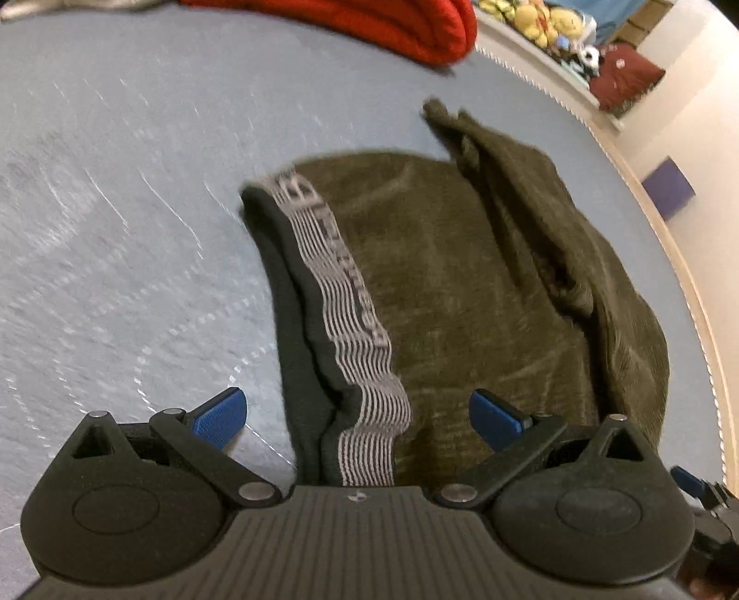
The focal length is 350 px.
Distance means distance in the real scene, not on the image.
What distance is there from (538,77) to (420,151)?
1.088 metres

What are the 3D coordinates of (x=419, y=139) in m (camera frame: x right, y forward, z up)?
(0.063, 0.346, 0.195)

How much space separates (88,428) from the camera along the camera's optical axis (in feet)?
0.233

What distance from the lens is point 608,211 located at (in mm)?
582

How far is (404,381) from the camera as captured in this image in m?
0.186

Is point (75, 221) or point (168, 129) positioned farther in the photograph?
point (168, 129)

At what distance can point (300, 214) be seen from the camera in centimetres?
19.5

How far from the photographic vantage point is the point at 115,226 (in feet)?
0.549

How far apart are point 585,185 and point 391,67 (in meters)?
0.457

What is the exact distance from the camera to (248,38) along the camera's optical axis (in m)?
0.340

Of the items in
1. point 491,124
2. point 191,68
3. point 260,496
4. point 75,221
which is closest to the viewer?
point 260,496

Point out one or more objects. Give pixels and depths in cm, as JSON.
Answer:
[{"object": "grey-blue bed cover", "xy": [115, 230], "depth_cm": 16.7}, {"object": "waistband", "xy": [350, 323], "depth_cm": 18.0}]

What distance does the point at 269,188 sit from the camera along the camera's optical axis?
197 mm

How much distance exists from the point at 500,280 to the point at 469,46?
1.728 feet

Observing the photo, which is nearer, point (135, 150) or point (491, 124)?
point (135, 150)

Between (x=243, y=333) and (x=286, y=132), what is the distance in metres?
0.191

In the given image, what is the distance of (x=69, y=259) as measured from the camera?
0.146 meters

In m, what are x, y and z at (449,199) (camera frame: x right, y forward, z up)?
(0.080, 0.300, 0.107)
